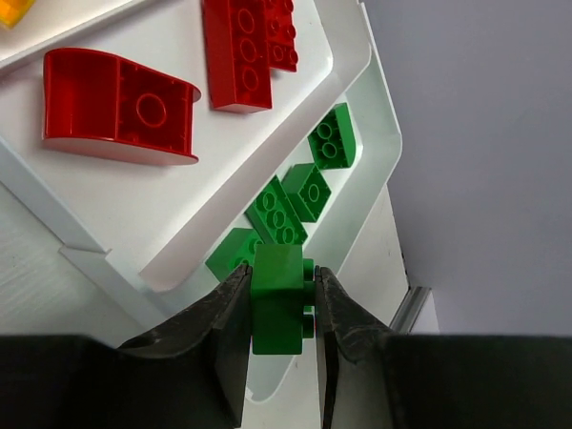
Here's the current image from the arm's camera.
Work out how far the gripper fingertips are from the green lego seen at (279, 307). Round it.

I'd put it at 2 centimetres.

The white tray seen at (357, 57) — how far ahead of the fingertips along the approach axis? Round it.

23 centimetres.

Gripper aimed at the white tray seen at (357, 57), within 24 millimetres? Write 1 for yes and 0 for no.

0

